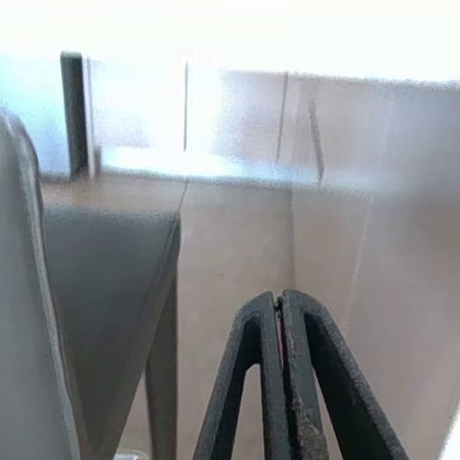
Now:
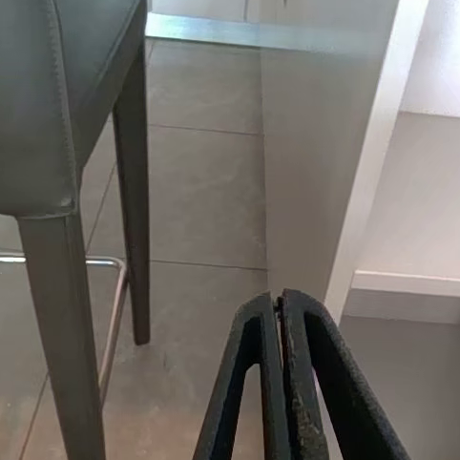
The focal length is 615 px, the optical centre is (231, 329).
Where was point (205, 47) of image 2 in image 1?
[238, 185]
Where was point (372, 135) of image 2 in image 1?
out of view
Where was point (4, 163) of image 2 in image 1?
out of view
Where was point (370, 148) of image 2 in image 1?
out of view
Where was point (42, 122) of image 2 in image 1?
out of view
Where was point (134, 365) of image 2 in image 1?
out of view
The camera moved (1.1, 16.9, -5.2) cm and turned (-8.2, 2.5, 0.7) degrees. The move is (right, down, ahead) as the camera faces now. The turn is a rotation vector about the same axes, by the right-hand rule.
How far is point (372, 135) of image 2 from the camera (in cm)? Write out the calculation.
Same point in image 1: out of view, so can't triangulate
Estimated depth ≈ 42.3 cm
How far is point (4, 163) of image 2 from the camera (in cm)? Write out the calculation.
Same point in image 1: out of view, so can't triangulate
Estimated depth ≈ 38.8 cm
